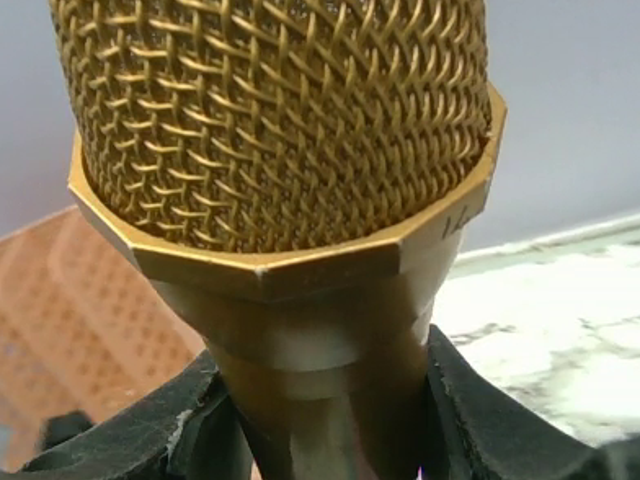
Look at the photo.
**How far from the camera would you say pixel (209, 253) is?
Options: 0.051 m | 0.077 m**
0.077 m

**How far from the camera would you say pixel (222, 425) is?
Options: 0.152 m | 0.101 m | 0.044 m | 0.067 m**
0.101 m

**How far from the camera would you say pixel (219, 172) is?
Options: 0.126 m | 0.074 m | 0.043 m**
0.074 m

